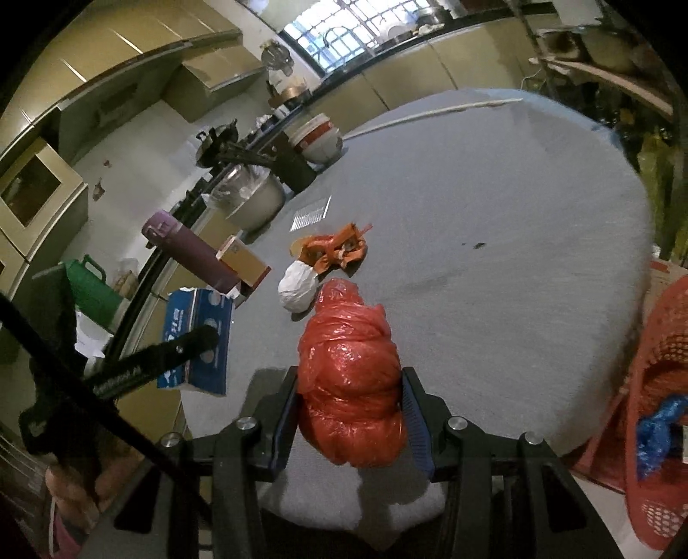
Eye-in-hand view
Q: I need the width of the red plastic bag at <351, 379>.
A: 1.6 in wide.
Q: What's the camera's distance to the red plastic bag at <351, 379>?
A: Looks like 3.7 in.
